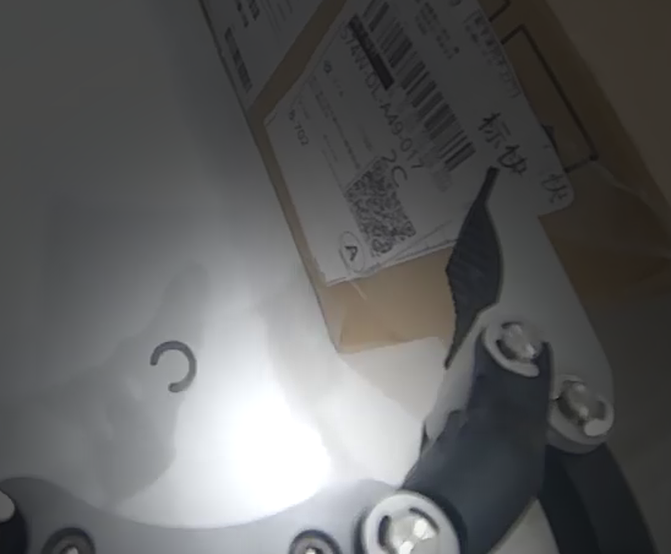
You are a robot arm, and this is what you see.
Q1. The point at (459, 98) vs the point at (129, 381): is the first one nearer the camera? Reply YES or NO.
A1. YES

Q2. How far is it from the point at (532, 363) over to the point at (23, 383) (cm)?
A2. about 18.4 centimetres

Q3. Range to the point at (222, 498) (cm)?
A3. about 23.6 centimetres

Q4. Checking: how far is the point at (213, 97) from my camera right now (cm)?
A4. about 26.7 centimetres

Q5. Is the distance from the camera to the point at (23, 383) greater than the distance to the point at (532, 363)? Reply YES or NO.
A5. YES

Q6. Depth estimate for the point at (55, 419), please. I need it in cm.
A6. about 21.4 centimetres

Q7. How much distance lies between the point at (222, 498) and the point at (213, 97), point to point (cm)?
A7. about 17.0 centimetres

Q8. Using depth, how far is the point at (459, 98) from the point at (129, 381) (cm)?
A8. about 15.8 centimetres

